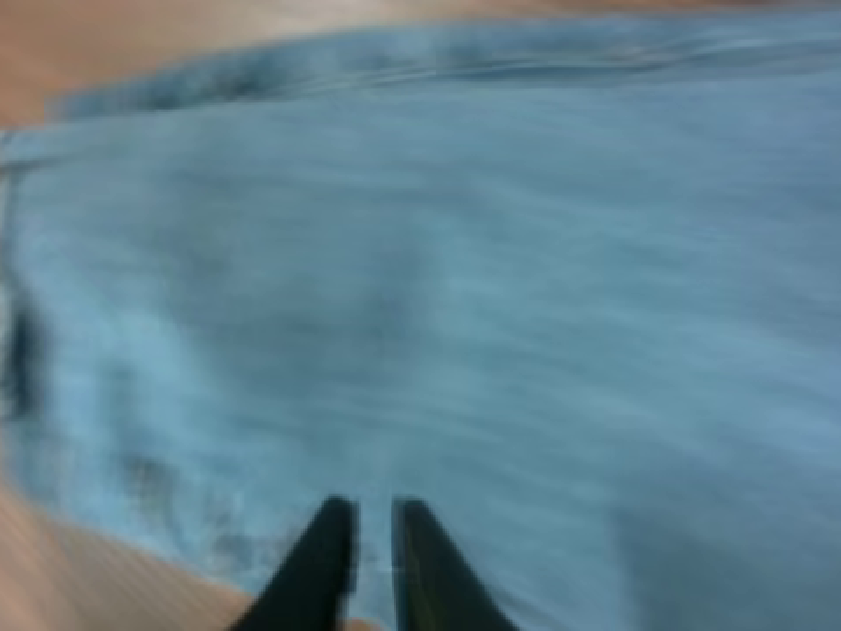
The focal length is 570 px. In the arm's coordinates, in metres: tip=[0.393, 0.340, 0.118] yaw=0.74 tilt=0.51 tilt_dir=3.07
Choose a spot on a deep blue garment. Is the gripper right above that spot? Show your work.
Deep blue garment: at (503, 269)
Going straight down, the gripper lands at: (496, 386)
Offset right in the picture ≈ 0.002 m
Offset up in the picture ≈ 0.043 m
Picture right, in the arm's axes = (cos(yaw), sin(yaw)) = (cos(0.74), sin(0.74)) = (0.738, 0.674)
Picture up, in the arm's axes = (-sin(yaw), cos(yaw)) = (-0.674, 0.738)
Move = offset right × picture right + offset up × picture up = 0.002 × (0.738, 0.674) + 0.043 × (-0.674, 0.738) = (-0.028, 0.033) m
New position = tip + move = (0.393, 0.340) + (-0.028, 0.033) = (0.365, 0.373) m
Distance to move = √((-0.028)² + 0.033²) = 0.043 m
Lined up (within 0.02 m)? 0.043 ≥ 0.02, so no
